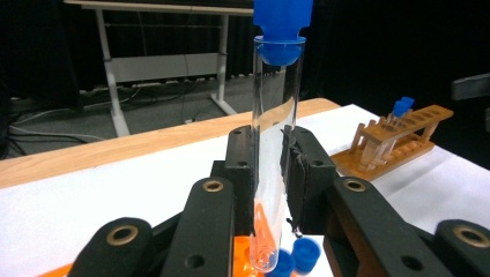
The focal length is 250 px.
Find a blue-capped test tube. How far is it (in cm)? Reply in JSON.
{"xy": [274, 105], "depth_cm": 7.4}
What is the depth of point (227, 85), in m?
2.366
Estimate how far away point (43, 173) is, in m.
0.364
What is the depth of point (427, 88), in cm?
98.5
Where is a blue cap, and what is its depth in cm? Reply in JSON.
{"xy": [305, 254], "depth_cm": 14.9}
